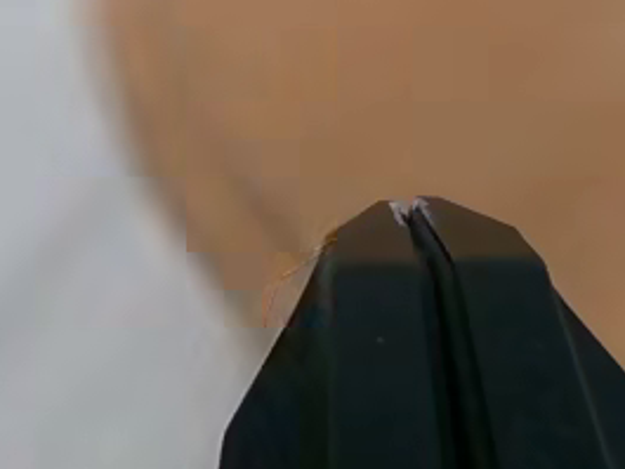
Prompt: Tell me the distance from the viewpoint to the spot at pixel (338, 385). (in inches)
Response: ~2.6 inches.

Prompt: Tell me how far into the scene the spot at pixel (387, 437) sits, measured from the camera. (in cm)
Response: ~6.2 centimeters.

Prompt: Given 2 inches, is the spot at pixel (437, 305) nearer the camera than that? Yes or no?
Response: No.

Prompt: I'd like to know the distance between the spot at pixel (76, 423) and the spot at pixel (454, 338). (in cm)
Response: ~13.1 centimeters.

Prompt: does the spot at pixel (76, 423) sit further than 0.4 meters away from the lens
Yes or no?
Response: No.

